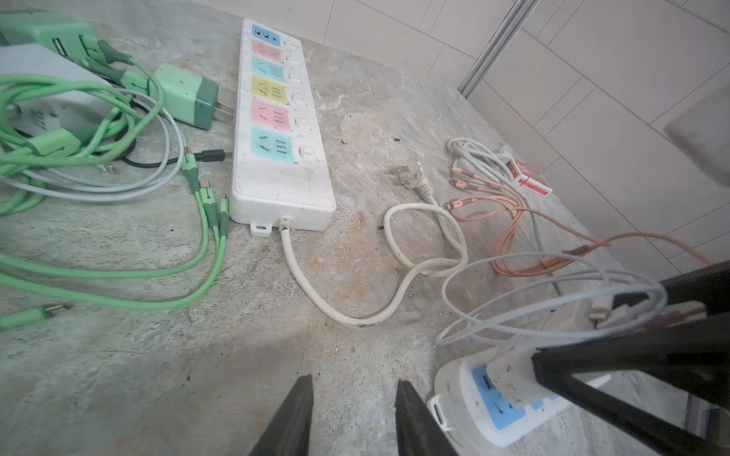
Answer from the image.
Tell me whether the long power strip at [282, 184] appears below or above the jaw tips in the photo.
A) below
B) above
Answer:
B
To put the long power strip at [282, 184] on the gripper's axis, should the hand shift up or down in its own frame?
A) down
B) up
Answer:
B
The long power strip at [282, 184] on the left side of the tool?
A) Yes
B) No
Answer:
A
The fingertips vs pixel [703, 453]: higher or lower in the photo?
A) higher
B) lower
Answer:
A
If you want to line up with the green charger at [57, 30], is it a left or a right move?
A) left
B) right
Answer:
A
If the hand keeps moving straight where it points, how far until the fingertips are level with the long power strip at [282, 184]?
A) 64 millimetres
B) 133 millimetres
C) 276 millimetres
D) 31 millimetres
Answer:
B
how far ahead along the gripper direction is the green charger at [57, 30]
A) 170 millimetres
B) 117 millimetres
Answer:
A
